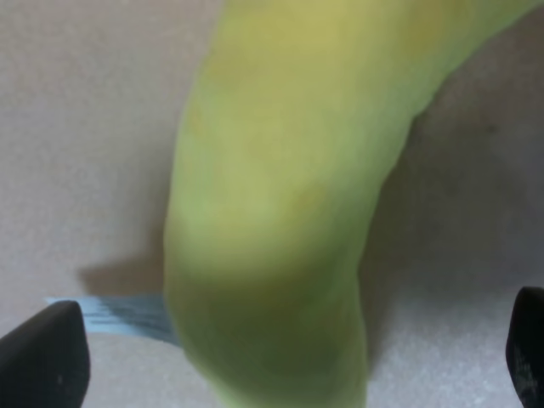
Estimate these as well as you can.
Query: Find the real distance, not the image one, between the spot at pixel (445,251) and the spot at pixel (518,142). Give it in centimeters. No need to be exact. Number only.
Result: 3
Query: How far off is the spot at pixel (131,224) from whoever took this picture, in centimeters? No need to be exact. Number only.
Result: 13
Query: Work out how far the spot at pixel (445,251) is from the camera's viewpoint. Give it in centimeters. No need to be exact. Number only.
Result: 13
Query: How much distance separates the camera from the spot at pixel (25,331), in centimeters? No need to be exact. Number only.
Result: 10
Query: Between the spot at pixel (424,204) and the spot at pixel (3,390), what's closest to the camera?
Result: spot at pixel (3,390)
